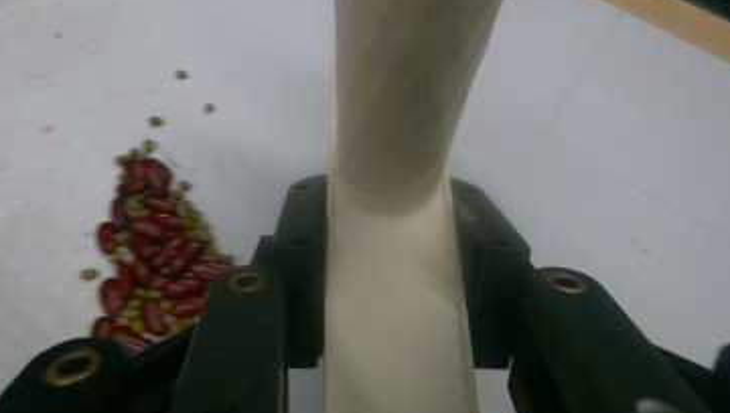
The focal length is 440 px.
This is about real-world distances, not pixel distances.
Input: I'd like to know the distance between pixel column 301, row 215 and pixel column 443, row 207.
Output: 3.0 centimeters
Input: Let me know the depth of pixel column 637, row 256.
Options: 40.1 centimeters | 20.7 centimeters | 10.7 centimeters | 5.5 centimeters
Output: 20.7 centimeters
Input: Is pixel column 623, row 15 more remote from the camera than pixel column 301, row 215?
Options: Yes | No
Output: Yes
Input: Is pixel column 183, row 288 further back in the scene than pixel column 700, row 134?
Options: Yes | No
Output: No
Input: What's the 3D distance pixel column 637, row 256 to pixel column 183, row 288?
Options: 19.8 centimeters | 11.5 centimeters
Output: 19.8 centimeters
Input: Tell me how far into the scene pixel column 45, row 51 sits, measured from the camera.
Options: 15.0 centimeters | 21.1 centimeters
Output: 21.1 centimeters
